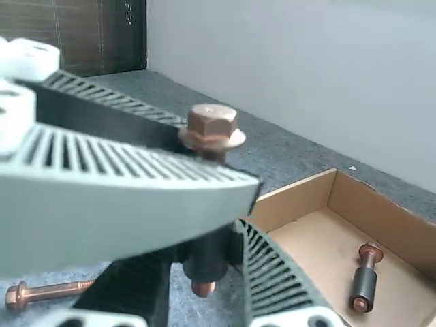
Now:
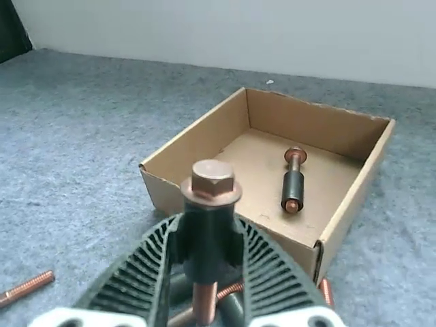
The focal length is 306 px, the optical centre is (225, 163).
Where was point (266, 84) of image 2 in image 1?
[348, 169]
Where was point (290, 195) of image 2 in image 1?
[361, 293]
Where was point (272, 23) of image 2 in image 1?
[372, 117]
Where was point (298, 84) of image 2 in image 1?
[380, 180]
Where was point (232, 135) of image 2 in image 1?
[309, 208]
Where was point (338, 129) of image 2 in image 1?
[422, 242]
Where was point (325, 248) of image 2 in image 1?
out of view
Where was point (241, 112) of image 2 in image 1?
[325, 190]
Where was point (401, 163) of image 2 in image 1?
out of view
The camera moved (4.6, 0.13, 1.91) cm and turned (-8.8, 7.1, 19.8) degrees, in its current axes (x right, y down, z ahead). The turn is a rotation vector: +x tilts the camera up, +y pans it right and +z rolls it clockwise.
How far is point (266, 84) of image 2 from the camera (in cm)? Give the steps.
Match in image 1: (348, 169)
Lens distortion: small
Without the rotation = (348, 169) rotated by (8.8, -7.1, -19.8) degrees = (295, 88)
Shift in x = 295 - 266 = 29 px
Pixels from centre = 295 - 225 = 70 px
Depth = (focal length * move right - pixels from centre * move ahead) / shift = (306 * 4.6 - 70 * 1.91) / 29 = (1407.6 - 133.7) / 29 = 1273.9 / 29 = 43.9 cm
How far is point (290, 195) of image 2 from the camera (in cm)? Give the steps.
Match in image 1: (361, 293)
Lens distortion: small
Without the rotation = (361, 293) rotated by (8.8, -7.1, -19.8) degrees = (339, 194)
Shift in x = 339 - 290 = 49 px
Pixels from centre = 339 - 225 = 114 px
Depth = (focal length * move right - pixels from centre * move ahead) / shift = (306 * 4.6 - 114 * 1.91) / 49 = (1407.6 - 217.74) / 49 = 1189.86 / 49 = 24.3 cm
